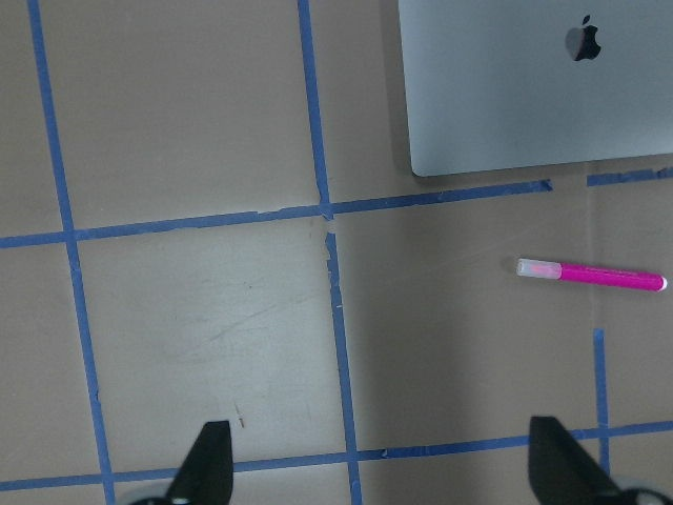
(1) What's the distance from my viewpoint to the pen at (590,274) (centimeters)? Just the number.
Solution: 44.0
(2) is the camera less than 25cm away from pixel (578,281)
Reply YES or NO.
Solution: NO.
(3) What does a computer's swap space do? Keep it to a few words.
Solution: Extends RAM using disk storage
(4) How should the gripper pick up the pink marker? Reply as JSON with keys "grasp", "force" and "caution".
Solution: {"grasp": "pinch across the barrel near the middle", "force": "light", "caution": "it can roll, so close the fingers evenly"}
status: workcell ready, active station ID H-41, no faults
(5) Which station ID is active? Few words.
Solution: Station H-41
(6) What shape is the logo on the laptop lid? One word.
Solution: Apple
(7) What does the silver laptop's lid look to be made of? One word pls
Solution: Metal
